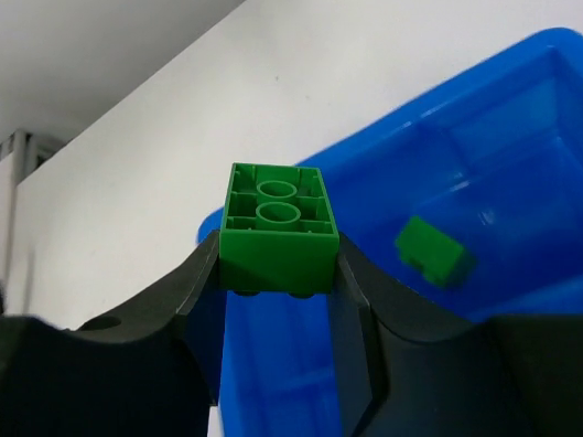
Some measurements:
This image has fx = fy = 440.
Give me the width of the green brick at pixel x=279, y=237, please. 34 mm
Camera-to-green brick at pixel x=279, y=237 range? 120 mm
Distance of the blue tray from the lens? 243 mm
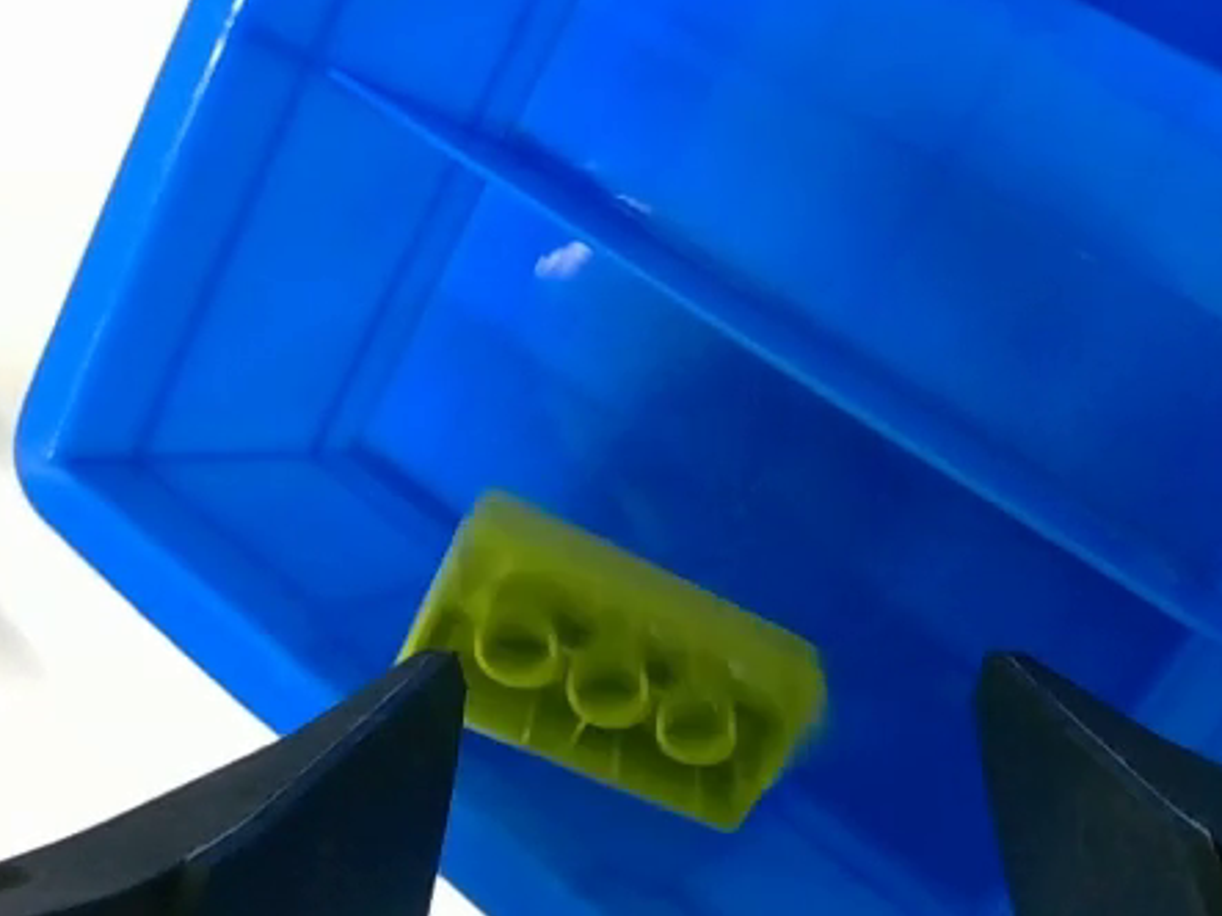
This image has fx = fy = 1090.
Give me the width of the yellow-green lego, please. 29 mm
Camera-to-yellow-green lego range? 146 mm
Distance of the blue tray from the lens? 209 mm
